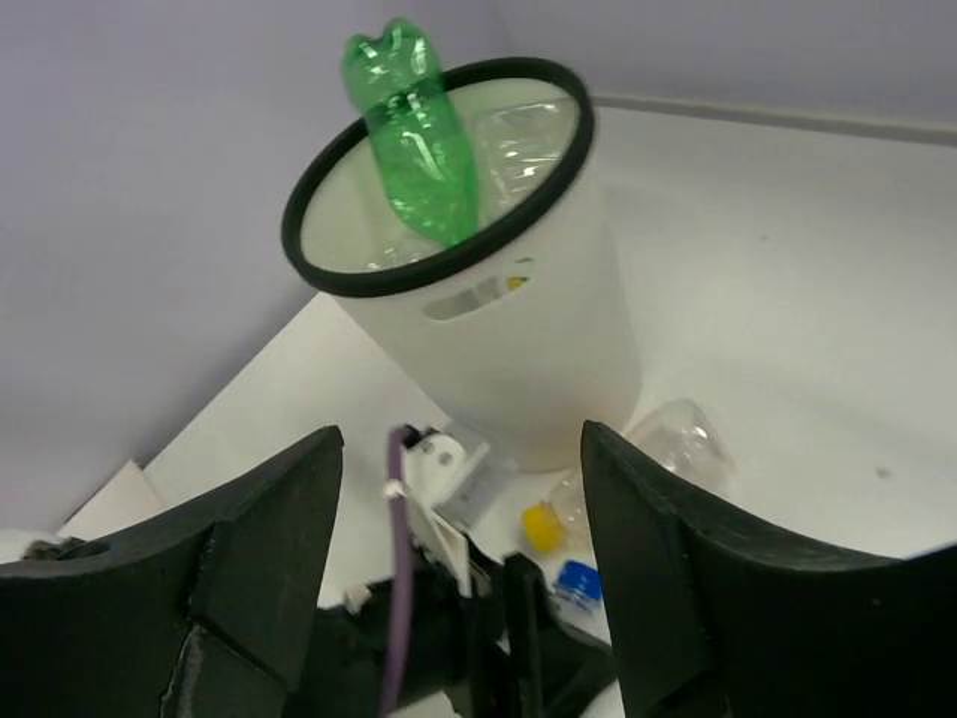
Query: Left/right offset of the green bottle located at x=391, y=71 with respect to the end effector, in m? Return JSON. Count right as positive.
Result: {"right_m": -0.046}
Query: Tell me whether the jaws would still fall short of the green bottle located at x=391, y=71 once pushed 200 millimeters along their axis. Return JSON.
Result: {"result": true}
